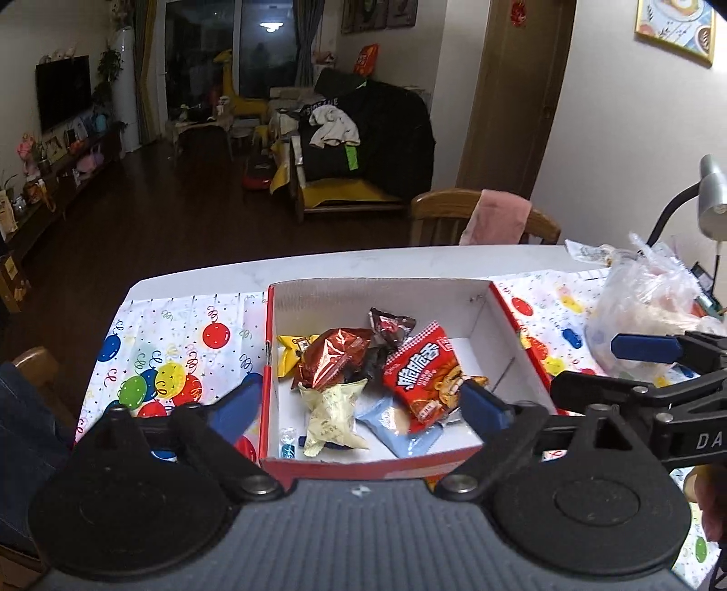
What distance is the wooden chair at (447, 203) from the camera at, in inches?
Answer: Roughly 33.5 in from the viewpoint.
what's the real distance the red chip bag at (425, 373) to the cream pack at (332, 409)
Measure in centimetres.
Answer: That's roughly 11.4 cm.
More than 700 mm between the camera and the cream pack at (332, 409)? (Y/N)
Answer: N
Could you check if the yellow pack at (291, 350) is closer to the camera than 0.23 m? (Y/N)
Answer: N
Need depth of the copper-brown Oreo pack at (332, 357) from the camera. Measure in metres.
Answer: Approximately 0.337 m.
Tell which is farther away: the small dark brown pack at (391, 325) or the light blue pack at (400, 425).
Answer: The small dark brown pack, I'd say.
